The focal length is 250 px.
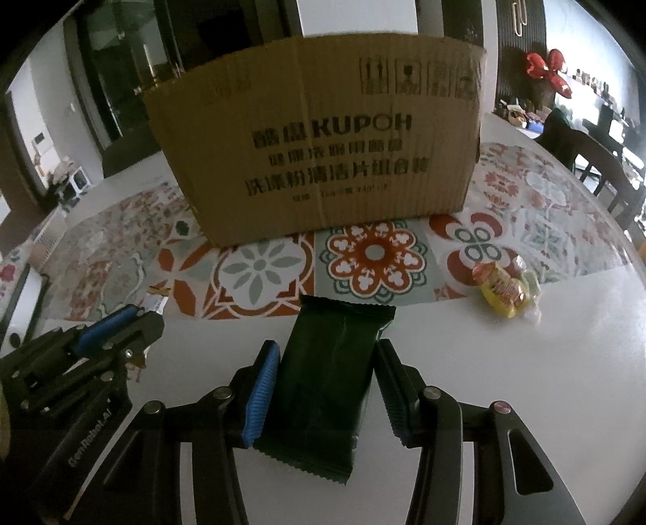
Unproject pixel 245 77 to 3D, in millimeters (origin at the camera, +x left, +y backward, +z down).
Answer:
(46, -101, -113)

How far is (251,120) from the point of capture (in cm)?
12.3

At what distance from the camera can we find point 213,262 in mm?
203

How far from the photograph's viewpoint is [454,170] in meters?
0.16

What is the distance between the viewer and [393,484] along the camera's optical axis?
3.55 inches

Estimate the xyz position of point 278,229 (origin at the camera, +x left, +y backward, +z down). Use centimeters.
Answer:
(3.9, -19.7, -3.9)

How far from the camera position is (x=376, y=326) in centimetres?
11.9

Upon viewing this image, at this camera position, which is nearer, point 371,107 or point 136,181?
point 371,107

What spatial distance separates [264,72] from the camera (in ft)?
0.33

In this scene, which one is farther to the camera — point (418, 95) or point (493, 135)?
point (493, 135)

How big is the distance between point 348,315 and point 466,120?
154mm

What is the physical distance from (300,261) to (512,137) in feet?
1.62

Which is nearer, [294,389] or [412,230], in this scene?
[294,389]

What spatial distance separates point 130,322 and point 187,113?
0.13 meters

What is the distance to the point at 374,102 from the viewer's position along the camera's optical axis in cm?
12.0

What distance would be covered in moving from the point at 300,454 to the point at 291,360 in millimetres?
46

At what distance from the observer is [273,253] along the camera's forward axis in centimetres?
19.9

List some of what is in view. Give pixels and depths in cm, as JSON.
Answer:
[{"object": "cardboard box", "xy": [319, 150], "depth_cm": 14.6}, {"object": "dark green packet", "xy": [327, 376], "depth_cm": 10.9}]
